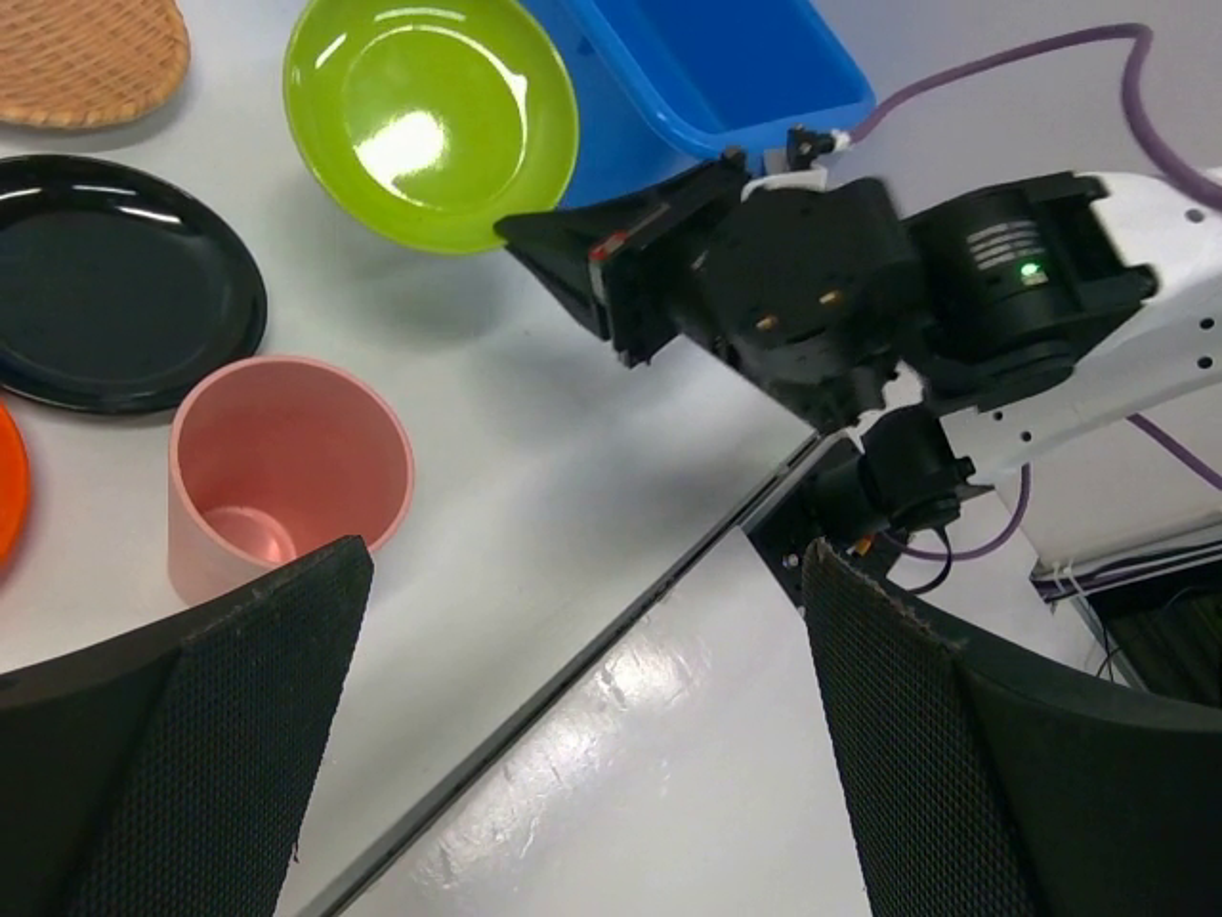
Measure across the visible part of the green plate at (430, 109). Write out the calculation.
Actual size ≈ 14.5 cm
Edges: (291, 127), (577, 127)
Size in pixels = 577 − 291 = 286 px
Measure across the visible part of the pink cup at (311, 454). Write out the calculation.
Actual size ≈ 8.8 cm
Edges: (171, 497), (401, 427)
Size in pixels = √((401 − 171)² + (497 − 427)²) = 240 px
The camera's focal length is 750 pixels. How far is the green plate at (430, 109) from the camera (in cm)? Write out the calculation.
Distance from the camera = focal length × actual size / size in pixels = 750 × 14.5 / 286 = 38.0 cm
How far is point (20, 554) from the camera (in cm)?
31.6
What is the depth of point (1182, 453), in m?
0.710
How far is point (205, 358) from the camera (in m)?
0.388
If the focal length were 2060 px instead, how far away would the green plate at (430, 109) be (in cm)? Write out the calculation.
Distance from the camera = focal length × actual size / size in pixels = 2060 × 14.5 / 286 = 104.4 cm
